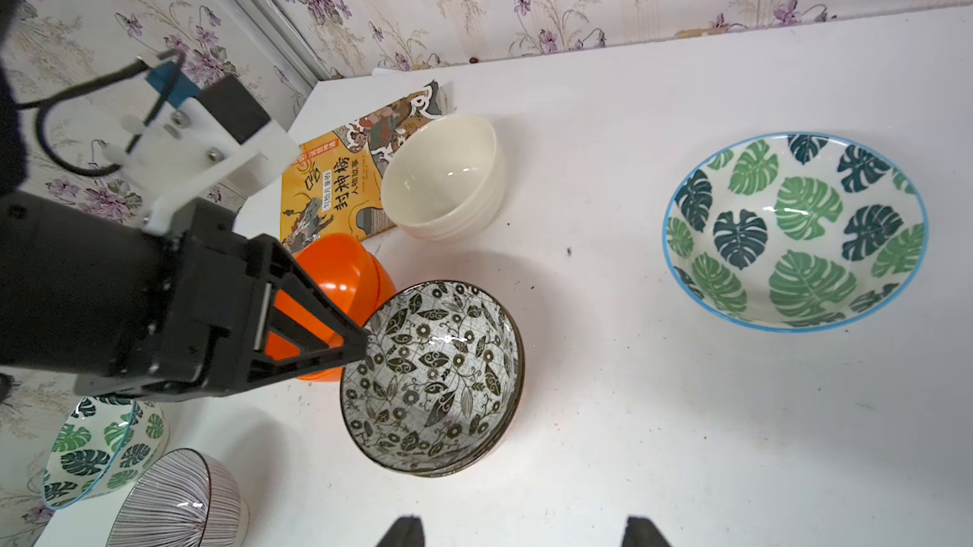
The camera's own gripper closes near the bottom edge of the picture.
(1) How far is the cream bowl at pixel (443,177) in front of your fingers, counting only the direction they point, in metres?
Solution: ~0.346 metres
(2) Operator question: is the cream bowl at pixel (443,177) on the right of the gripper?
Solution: nope
